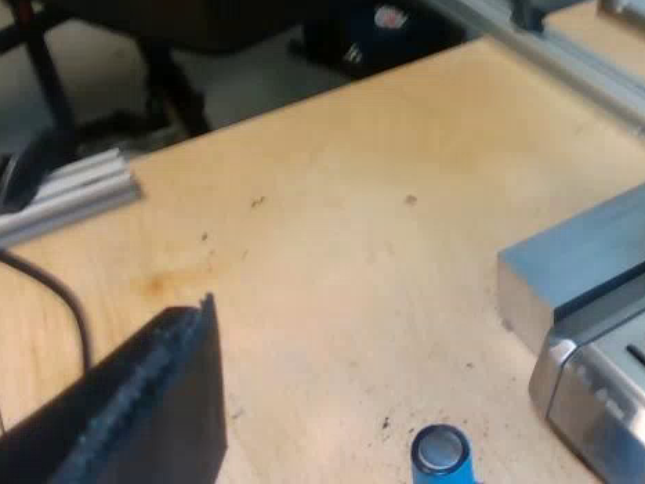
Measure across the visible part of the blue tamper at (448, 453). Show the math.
True size ≈ 2.5 cm
Opposite edges: (410, 453), (471, 453)
Size in pixels = 471 - 410 = 61 px
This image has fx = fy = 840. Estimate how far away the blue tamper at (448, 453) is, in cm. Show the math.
Depth = focal length * true size / size in pixels = 840 * 2.5 / 61 = 34.4 cm
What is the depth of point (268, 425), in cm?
44.3
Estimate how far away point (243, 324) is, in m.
0.501
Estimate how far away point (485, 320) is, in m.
0.491
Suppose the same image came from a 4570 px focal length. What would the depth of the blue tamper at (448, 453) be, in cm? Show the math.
Depth = focal length * true size / size in pixels = 4570 * 2.5 / 61 = 187.3 cm
